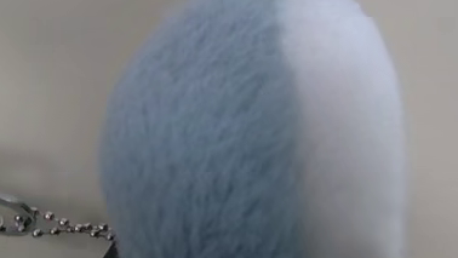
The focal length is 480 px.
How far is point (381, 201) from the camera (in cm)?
5.5
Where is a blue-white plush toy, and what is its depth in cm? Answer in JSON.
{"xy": [252, 149], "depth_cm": 5.5}
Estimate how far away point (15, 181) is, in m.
0.114
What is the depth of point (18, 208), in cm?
11.1
